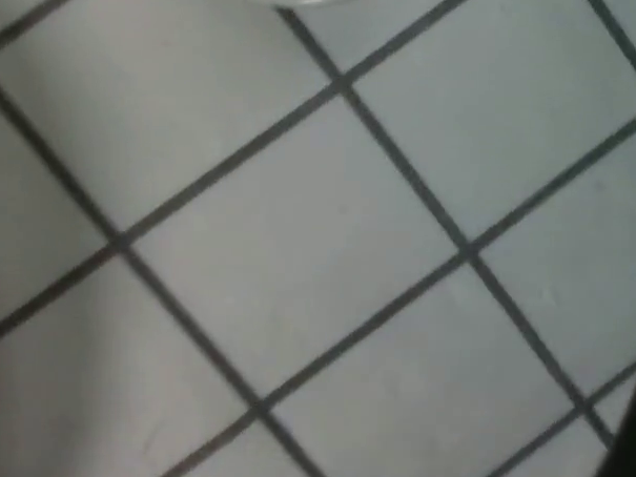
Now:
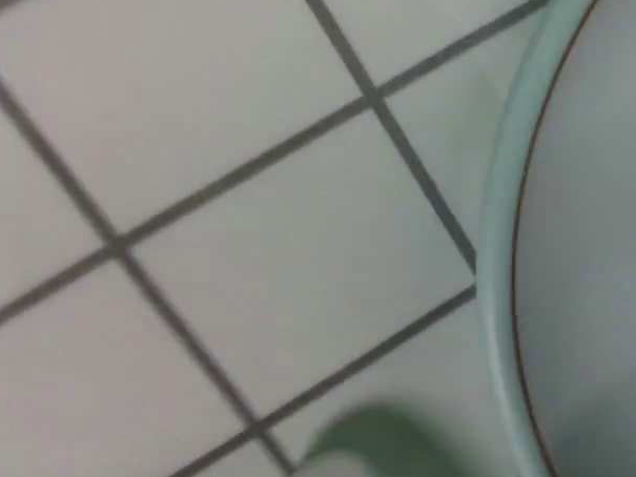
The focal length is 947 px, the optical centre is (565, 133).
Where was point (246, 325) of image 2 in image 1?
out of view
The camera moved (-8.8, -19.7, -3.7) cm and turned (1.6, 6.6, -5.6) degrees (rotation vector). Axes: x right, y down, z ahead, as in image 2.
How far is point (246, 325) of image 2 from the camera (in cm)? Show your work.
In image 1: out of view, so can't triangulate
Depth ~ 16.5 cm
